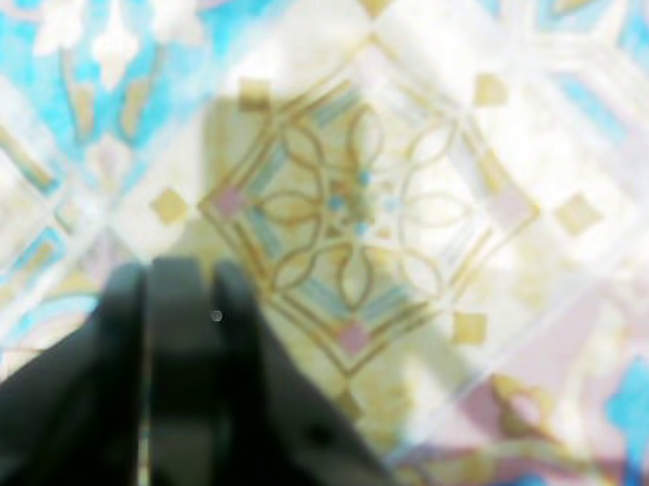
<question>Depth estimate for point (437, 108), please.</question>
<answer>around 19.5 centimetres</answer>
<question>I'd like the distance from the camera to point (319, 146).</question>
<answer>around 19.8 centimetres</answer>
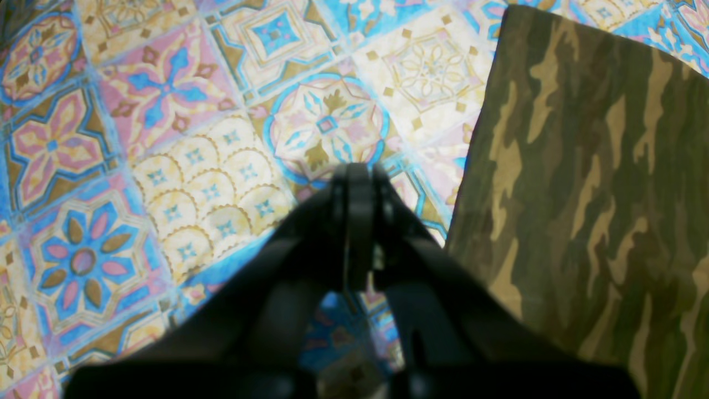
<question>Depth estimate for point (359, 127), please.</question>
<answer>around 21.8 centimetres</answer>
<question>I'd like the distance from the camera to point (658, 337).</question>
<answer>around 18.4 centimetres</answer>
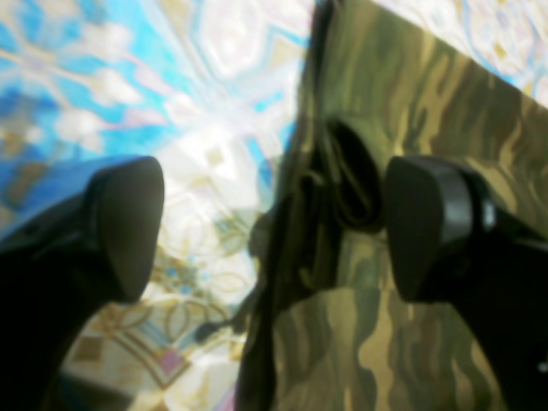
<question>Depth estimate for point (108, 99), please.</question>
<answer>around 12.4 centimetres</answer>
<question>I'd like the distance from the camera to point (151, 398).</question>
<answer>around 12.4 centimetres</answer>
